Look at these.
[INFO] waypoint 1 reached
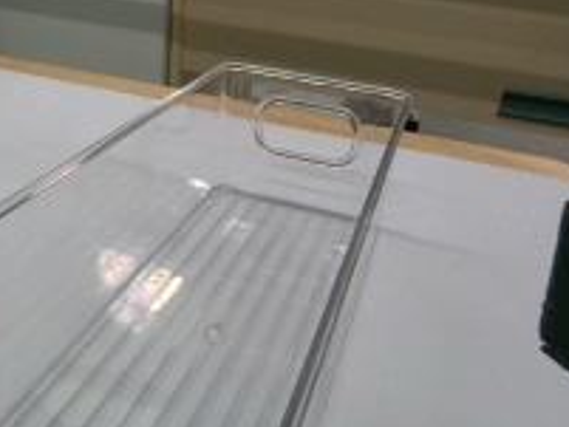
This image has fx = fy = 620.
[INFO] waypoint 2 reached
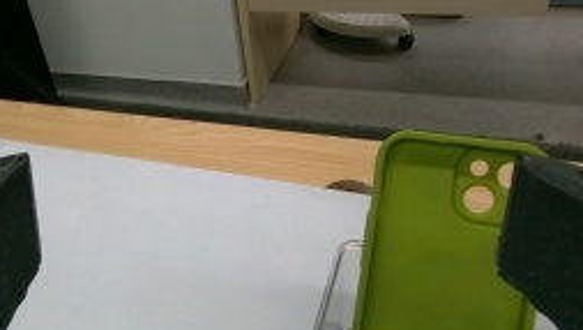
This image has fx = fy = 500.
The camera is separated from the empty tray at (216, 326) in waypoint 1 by 24 cm.
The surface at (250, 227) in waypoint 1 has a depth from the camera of 31 cm.
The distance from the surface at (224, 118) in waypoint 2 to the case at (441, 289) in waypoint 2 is 140 cm.
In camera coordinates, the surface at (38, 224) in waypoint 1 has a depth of 19 cm.
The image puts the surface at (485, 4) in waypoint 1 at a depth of 132 cm.
